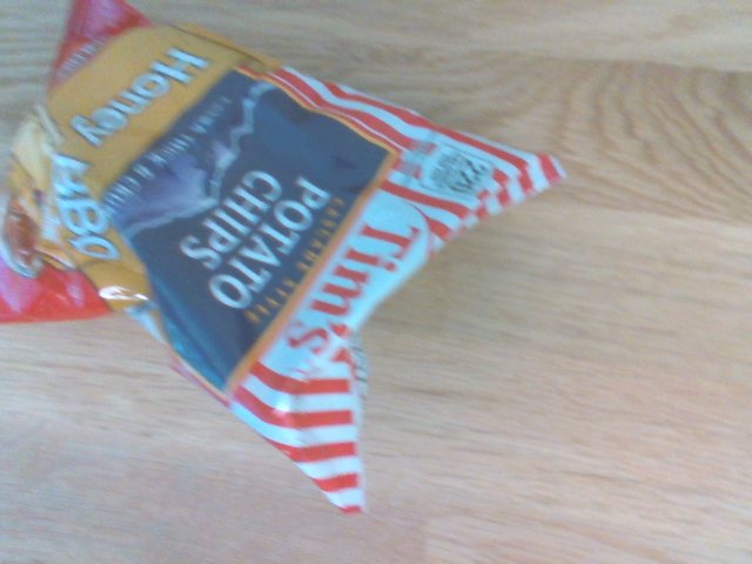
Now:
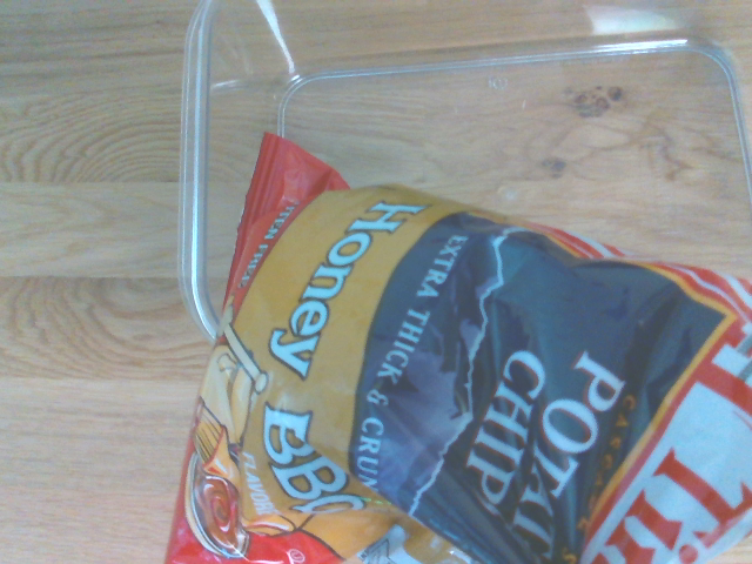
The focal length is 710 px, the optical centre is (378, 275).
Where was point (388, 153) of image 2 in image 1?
out of view
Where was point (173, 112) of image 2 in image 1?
out of view
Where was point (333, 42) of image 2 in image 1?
out of view
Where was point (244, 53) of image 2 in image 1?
out of view
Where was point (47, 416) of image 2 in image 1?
[689, 308]
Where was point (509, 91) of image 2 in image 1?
out of view
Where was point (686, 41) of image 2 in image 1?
out of view
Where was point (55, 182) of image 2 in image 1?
out of view
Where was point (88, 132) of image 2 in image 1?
out of view
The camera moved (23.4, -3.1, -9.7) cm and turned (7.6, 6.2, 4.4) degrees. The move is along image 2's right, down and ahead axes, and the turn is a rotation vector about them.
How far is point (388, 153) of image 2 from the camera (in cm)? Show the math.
Match in image 1: out of view, so can't triangulate
Depth ≈ 36.1 cm
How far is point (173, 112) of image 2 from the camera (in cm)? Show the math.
Match in image 1: out of view, so can't triangulate
Depth ≈ 37.1 cm
